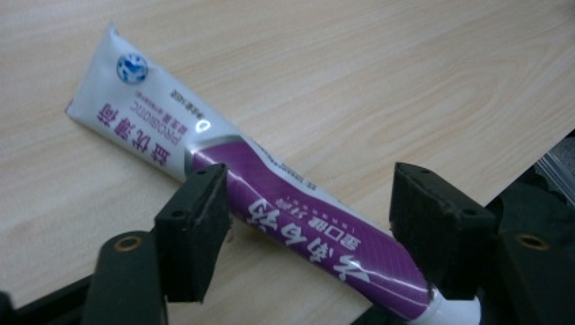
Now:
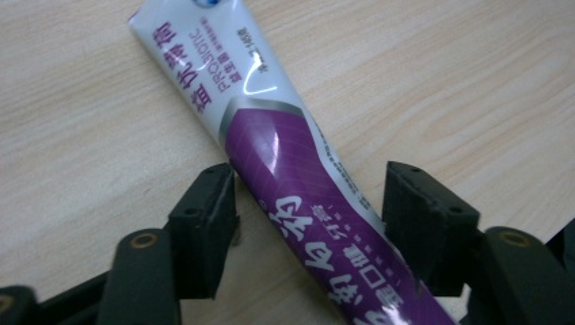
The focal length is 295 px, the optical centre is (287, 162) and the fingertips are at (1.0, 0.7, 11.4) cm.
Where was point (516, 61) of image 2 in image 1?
[438, 91]
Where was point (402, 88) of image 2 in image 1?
[344, 110]
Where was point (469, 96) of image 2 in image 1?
[404, 115]
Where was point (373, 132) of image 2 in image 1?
[323, 142]
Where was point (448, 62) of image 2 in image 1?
[386, 90]
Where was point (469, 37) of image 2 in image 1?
[403, 72]
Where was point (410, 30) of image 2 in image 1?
[343, 70]
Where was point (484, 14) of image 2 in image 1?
[414, 56]
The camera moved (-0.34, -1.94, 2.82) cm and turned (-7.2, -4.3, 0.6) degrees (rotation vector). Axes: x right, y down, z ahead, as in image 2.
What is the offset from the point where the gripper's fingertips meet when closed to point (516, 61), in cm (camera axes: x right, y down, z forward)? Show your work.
Match in image 1: (438, 91)
Lens distortion: small
With the camera's turn undone = (438, 91) rotated by (7.2, 4.3, -0.6) degrees = (473, 44)
Disparity in x = 473 − 516 = -43 px
Pixels from centre = 473 − 287 = 186 px
Depth = (focal length × move right − pixels from centre × move ahead) ÷ disparity = (295 × (-0.34) − 186 × 2.82) ÷ (-43) = (-100.3 − 524.52) ÷ (-43) = -624.82 ÷ (-43) = 14.5 cm
Right of the camera = (x − centre x) × depth ÷ focal length = (516 − 287) × 14.5 ÷ 295 = 11.3 cm
Down from the camera = (y − centre y) × depth ÷ focal length = (61 − 162) × 14.5 ÷ 295 = -5.0 cm
From the fingertips = (right, down, depth) − fingertips = (11.3, -5.0, 14.5) − (1.0, 0.7, 11.4) = (10.3, -5.7, 3.1) cm
Would the fingertips close on that exact spot? no
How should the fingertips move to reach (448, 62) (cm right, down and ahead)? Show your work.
Match in image 1: (386, 90)
Lens distortion: small
With the camera's turn undone = (386, 90) rotated by (7.2, 4.3, -0.6) degrees = (415, 45)
Disparity in x = 415 − 448 = -33 px
Pixels from centre = 415 − 287 = 128 px
Depth = (focal length × move right − pixels from centre × move ahead) ÷ disparity = (295 × (-0.34) − 128 × 2.82) ÷ (-33) = (-100.3 − 360.96) ÷ (-33) = -461.26 ÷ (-33) = 14.0 cm
Right of the camera = (x − centre x) × depth ÷ focal length = (448 − 287) × 14.0 ÷ 295 = 7.6 cm
Down from the camera = (y − centre y) × depth ÷ focal length = (62 − 162) × 14.0 ÷ 295 = -4.7 cm
From the fingertips = (right, down, depth) − fingertips = (7.6, -4.7, 14.0) − (1.0, 0.7, 11.4) = (6.6, -5.4, 2.6) cm
Would the fingertips close on that exact spot? no
